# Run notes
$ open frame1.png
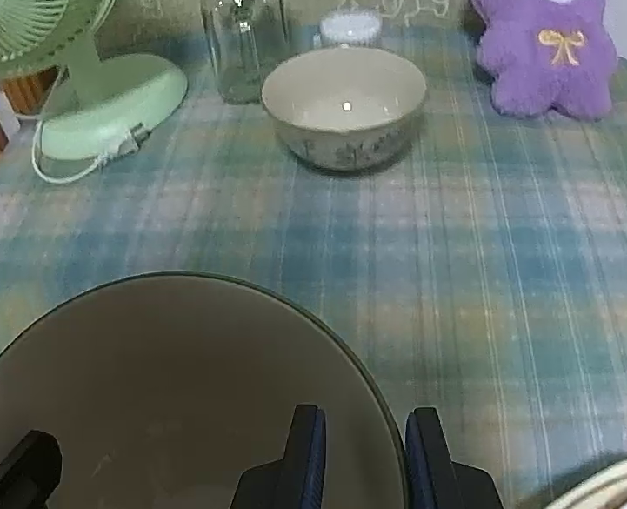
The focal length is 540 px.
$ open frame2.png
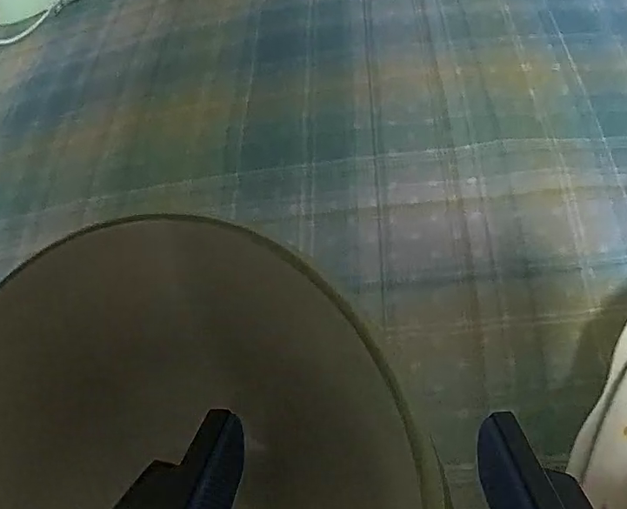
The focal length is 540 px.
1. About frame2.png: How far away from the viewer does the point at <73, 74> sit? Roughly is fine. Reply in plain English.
I'd say 0.32 m.
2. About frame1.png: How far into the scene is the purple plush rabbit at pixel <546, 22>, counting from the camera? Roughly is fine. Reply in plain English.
About 0.41 m.
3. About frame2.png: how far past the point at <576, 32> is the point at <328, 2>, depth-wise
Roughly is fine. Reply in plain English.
It's 0.05 m farther away.
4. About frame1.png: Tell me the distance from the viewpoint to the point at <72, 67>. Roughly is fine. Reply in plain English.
Estimated at 0.48 m.
